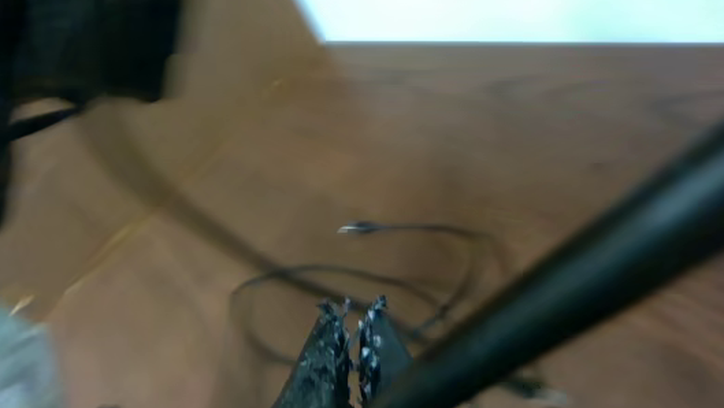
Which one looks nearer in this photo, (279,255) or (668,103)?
(668,103)

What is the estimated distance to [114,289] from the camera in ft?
2.404

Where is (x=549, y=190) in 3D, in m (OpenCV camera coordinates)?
(0.193, -0.014, 0.466)

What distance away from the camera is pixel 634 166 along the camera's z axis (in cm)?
43.9

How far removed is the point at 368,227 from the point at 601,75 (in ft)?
1.096

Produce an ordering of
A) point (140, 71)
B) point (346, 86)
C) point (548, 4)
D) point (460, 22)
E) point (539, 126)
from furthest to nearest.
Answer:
point (346, 86)
point (460, 22)
point (548, 4)
point (539, 126)
point (140, 71)

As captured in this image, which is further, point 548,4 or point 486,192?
point 548,4

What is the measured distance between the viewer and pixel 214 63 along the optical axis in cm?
85.7

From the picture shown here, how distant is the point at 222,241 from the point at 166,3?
1.848 ft

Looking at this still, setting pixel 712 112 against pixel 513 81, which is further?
pixel 513 81

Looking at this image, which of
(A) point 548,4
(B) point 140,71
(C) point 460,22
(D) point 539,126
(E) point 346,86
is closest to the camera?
(B) point 140,71

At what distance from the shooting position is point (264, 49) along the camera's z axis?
3.009ft

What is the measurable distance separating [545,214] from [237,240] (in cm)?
42.8

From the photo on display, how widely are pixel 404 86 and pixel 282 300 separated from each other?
39.2cm

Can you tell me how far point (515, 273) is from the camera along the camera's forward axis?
1.396 feet

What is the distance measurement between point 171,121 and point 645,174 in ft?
2.517

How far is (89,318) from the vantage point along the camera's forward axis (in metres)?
0.713

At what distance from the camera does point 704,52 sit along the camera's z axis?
488mm

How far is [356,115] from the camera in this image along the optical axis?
73.1cm

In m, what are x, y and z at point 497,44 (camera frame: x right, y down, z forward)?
(0.206, -0.243, 0.675)

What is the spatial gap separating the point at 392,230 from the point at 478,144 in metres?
0.155

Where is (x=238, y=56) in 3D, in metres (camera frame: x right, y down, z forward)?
(-0.252, -0.300, 0.885)

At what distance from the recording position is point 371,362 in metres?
0.077
